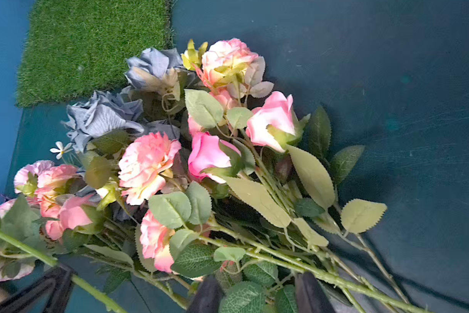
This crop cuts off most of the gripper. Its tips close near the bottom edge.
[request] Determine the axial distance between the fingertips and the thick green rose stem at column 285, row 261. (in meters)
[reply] 0.113
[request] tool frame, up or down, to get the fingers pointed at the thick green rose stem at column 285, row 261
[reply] down
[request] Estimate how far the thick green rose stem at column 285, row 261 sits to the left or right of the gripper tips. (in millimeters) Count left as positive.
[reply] -25
